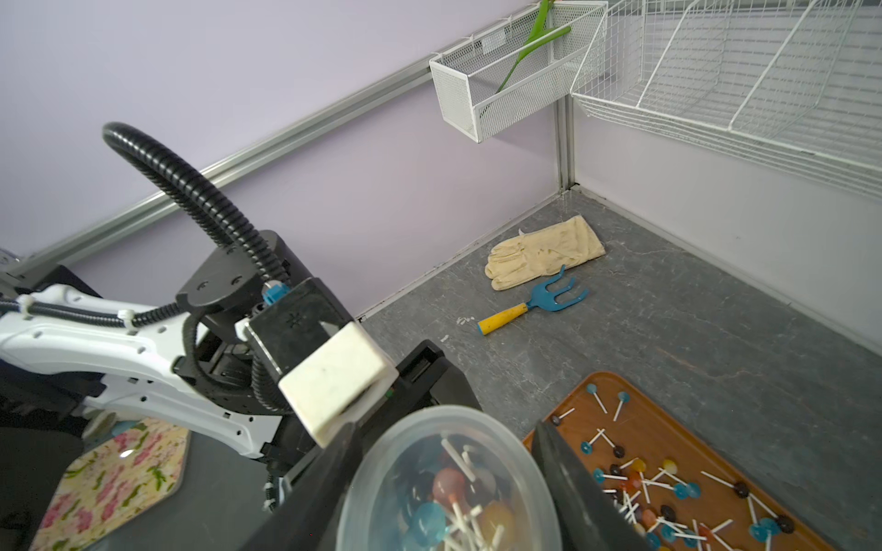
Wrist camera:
How long is the cream glove?
1) 93 cm
2) 179 cm
3) 48 cm
4) 25 cm
4
What's the distance to the blue hand rake from the camera position?
1) 41 cm
2) 61 cm
2
